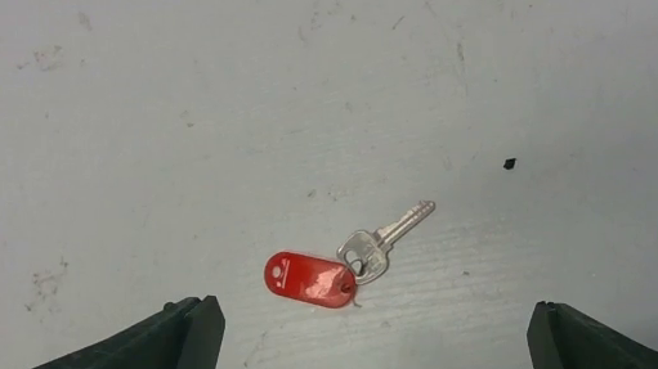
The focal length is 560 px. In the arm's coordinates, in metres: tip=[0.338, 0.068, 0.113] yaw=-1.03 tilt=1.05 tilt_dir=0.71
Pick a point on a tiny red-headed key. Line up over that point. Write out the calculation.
Tiny red-headed key: pixel (307, 279)
Where the gripper would land: (449, 315)
Error right in the image ~ -0.069 m
Error up in the image ~ 0.018 m
Image right, in the arm's axes = (cos(yaw), sin(yaw)) = (cos(-1.03), sin(-1.03)) = (0.515, -0.857)
Image up, in the arm's axes = (-sin(yaw), cos(yaw)) = (0.857, 0.515)
Move = error right * image right + error up * image up = -0.069 * (0.515, -0.857) + 0.018 * (0.857, 0.515) = (-0.020, 0.068) m
New position = tip + move = (0.338, 0.068) + (-0.020, 0.068) = (0.318, 0.136) m
Distance to move = sqrt((-0.020)**2 + 0.068**2) = 0.071 m
Lined up to begin with (within 0.02 m)? 0.071 >= 0.02, so no
